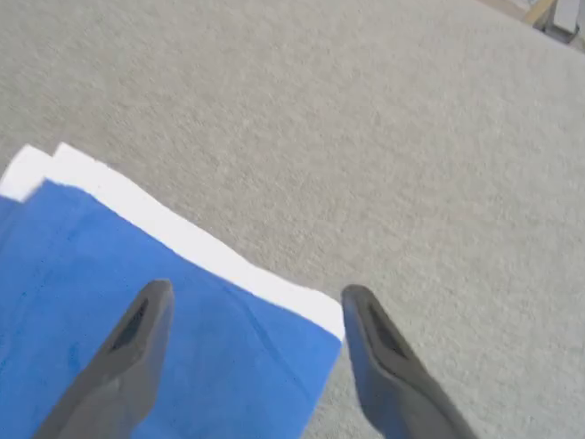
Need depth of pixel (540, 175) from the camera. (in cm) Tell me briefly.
I'd estimate 26.2 cm.
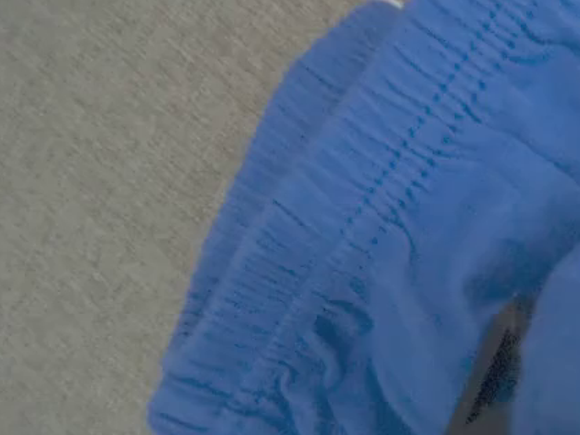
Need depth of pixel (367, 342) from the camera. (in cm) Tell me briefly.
I'd estimate 12.6 cm.
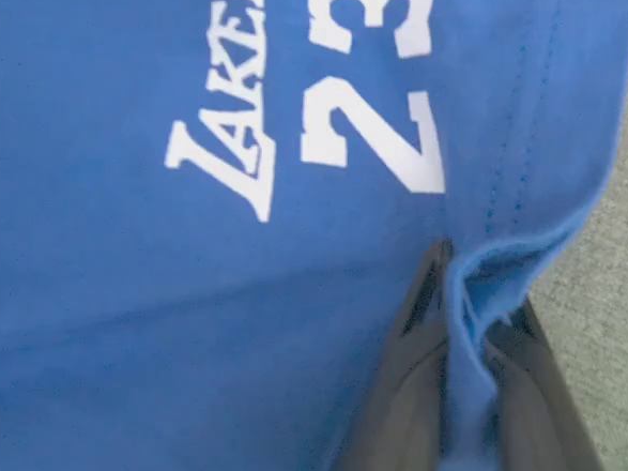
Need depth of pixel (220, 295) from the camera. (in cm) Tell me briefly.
I'd estimate 11.1 cm.
